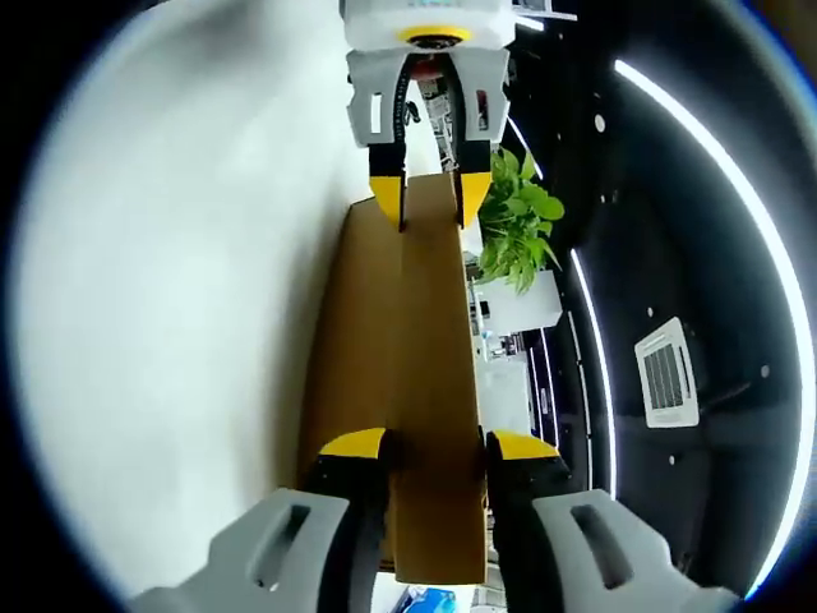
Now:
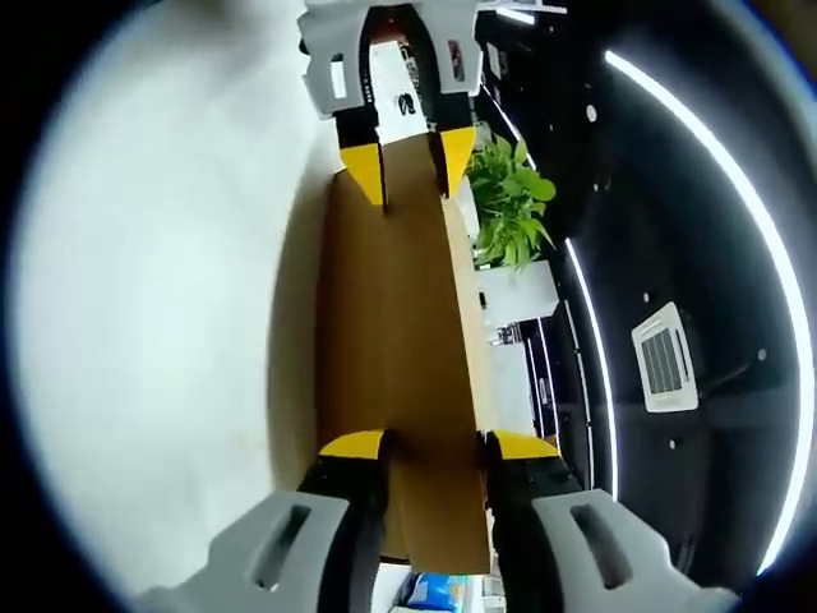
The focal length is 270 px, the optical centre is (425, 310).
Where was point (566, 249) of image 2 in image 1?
[570, 260]
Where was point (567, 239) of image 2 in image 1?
[572, 250]
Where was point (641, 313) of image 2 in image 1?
[644, 328]
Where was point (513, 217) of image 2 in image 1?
[518, 237]
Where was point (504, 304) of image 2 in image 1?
[508, 314]
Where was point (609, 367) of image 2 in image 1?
[611, 378]
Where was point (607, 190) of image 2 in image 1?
[613, 202]
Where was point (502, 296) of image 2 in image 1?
[505, 306]
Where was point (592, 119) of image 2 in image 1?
[601, 129]
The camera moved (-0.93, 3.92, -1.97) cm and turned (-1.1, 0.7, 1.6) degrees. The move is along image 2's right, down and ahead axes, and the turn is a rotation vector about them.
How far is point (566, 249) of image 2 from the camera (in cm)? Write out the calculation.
Match in image 1: (570, 260)
Lens distortion: too large to triangulate
Depth ≈ 387.1 cm
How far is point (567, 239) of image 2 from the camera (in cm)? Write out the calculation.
Match in image 1: (572, 250)
Lens distortion: too large to triangulate
Depth ≈ 375.6 cm
